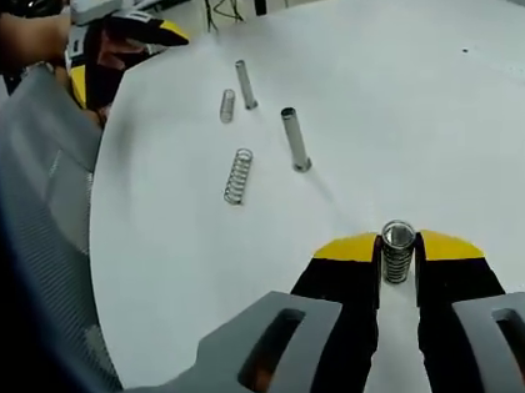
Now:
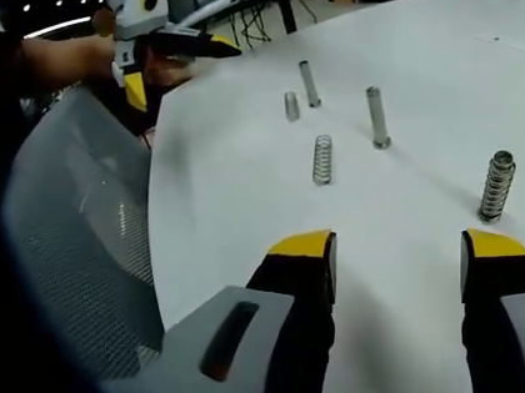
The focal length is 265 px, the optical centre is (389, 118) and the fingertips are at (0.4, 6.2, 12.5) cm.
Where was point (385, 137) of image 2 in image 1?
[305, 160]
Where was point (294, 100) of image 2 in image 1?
[232, 99]
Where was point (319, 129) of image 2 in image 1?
[247, 137]
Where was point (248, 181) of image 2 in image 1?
[170, 187]
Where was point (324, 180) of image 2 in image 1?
[236, 199]
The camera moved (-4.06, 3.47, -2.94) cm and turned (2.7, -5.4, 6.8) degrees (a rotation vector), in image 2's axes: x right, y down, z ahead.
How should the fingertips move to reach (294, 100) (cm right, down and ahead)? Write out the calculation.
Same point in image 1: (232, 99)
Lens distortion: too large to triangulate
Depth: about 32.2 cm
Right of the camera: about -12.1 cm
Down from the camera: about -2.3 cm
From the fingertips = (right, down, depth) - fingertips = (-12.1, -2.3, 32.2) - (0.4, 6.2, 12.5) = (-12.5, -8.5, 19.7) cm
If I closed now, would that point be between the fingertips? no
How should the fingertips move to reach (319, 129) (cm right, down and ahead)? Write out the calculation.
Same point in image 1: (247, 137)
Lens distortion: too large to triangulate
Depth: about 28.3 cm
Right of the camera: about -7.7 cm
Down from the camera: about 1.2 cm
From the fingertips = (right, down, depth) - fingertips = (-7.7, 1.2, 28.3) - (0.4, 6.2, 12.5) = (-8.1, -5.0, 15.8) cm
If I closed now, would that point be between the fingertips? no
